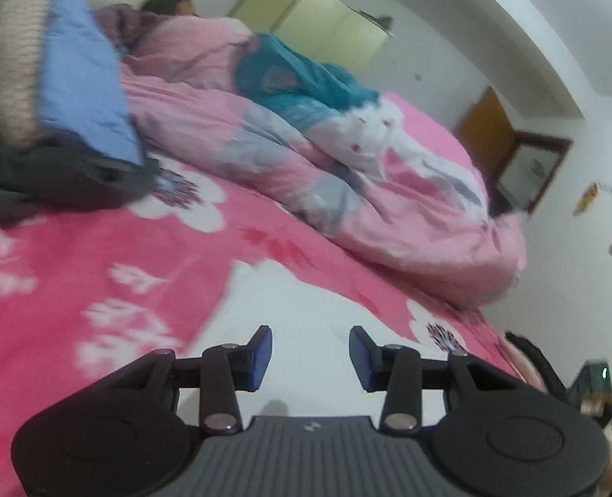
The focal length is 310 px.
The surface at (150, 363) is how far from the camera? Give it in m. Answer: Relative to the camera, the surface at (150, 363) sits at a depth of 0.085 metres.
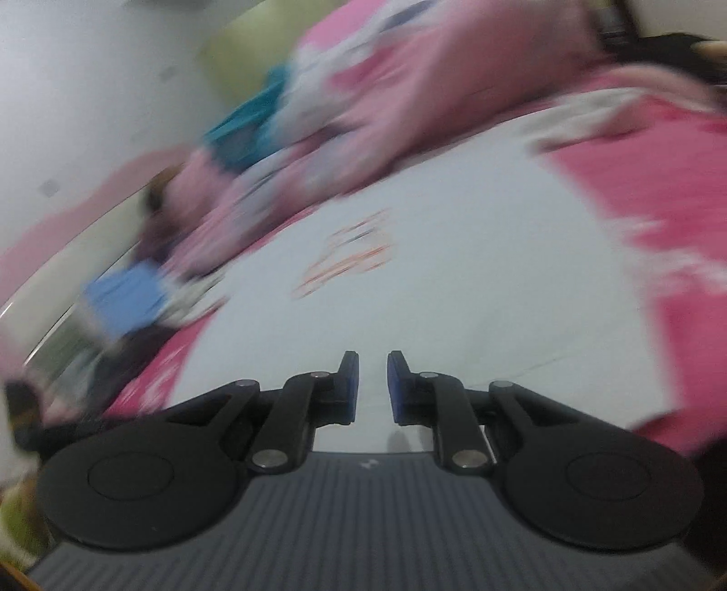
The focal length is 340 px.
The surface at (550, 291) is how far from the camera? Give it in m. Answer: Relative to the camera, the surface at (550, 291) sits at a depth of 0.201 metres.
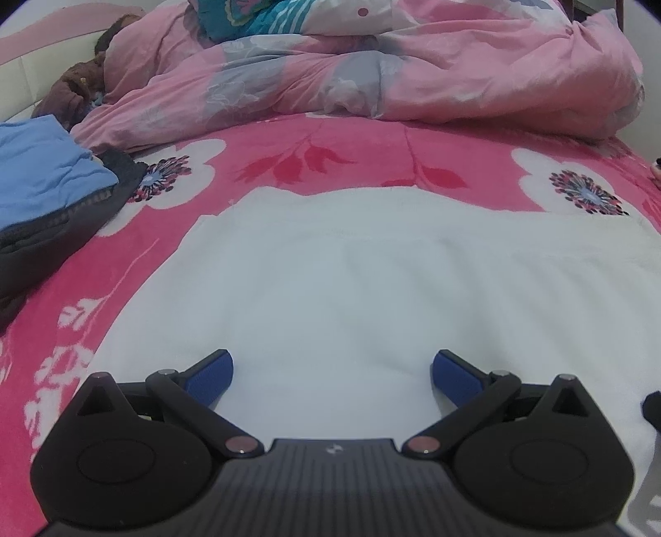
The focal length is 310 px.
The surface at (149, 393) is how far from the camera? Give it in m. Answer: Relative to the camera, the surface at (149, 393) sits at a depth of 0.081 metres.
